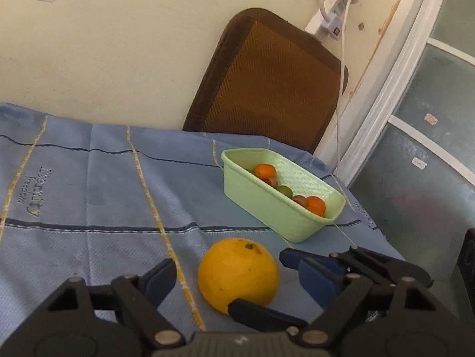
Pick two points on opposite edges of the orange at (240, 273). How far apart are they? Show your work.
True size ≈ 6.2 cm
Edges: (198, 284), (277, 264)
Apparent size = sqrt((277 - 198)^2 + (284 - 264)^2) = 81 px
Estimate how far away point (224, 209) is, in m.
0.320
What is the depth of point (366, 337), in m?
0.055
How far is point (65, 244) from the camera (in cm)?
16.6
